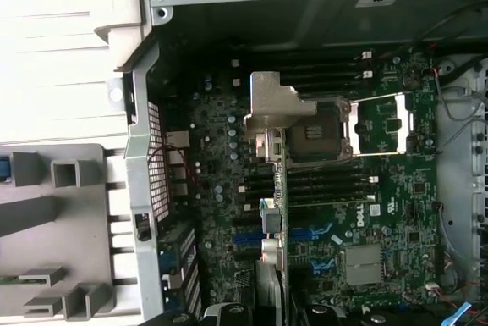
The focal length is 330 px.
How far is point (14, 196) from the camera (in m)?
0.393
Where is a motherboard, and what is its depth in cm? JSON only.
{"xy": [360, 179], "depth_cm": 38.0}
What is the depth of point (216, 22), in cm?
29.1
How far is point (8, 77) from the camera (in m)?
0.386
